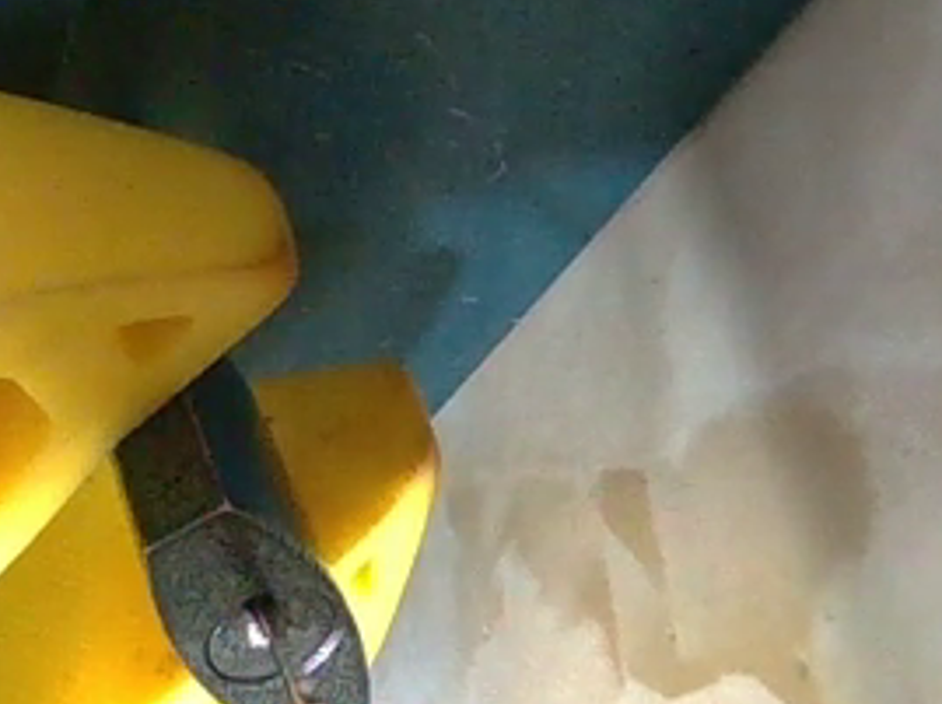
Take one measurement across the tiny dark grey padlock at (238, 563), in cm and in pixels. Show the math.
Real size ≈ 1.3 cm
Opposite edges: (154, 601), (308, 532)
Apparent size = sqrt((308 - 154)^2 + (601 - 532)^2) = 169 px
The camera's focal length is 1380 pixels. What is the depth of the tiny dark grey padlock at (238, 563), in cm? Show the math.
Depth = focal length * real size / apparent size = 1380 * 1.3 / 169 = 10.6 cm
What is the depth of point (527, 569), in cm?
15.2
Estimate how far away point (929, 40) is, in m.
0.107
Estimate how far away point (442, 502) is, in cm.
17.5
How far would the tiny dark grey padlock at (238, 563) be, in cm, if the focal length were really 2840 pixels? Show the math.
Depth = focal length * real size / apparent size = 2840 * 1.3 / 169 = 21.8 cm
